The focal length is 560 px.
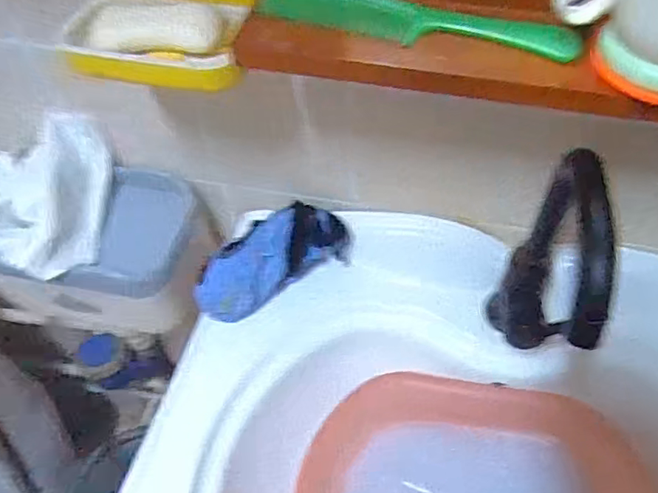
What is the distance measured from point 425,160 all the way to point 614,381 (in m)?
0.29

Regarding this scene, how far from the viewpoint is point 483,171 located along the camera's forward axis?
0.58m

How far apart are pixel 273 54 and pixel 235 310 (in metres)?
0.29

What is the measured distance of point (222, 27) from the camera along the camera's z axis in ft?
1.37

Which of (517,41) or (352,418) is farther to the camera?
(352,418)

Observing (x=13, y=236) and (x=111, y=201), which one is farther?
(x=111, y=201)

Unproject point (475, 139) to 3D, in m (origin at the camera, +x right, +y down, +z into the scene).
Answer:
(0.154, -0.111, 0.566)

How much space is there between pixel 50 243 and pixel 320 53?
1.181 feet

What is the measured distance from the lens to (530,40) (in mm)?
347

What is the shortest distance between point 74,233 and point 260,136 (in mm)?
215

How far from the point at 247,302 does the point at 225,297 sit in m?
0.02

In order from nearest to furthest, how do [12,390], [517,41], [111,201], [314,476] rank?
1. [517,41]
2. [314,476]
3. [111,201]
4. [12,390]

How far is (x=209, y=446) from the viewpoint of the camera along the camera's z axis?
0.52 m

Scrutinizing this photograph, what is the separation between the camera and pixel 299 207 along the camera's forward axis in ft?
1.97

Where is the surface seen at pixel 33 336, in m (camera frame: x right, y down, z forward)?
(-0.476, 0.149, 0.976)

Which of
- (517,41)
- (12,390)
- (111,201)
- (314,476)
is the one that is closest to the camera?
(517,41)

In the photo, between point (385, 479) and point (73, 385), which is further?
point (73, 385)

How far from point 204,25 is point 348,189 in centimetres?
21.8

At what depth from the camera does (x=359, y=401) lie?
1.906 ft

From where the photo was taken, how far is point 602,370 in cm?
52.1

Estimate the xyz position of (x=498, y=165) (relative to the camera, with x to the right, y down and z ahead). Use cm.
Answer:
(18.1, -8.6, 57.3)

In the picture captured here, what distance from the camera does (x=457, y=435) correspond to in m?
0.57

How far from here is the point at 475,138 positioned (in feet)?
1.86
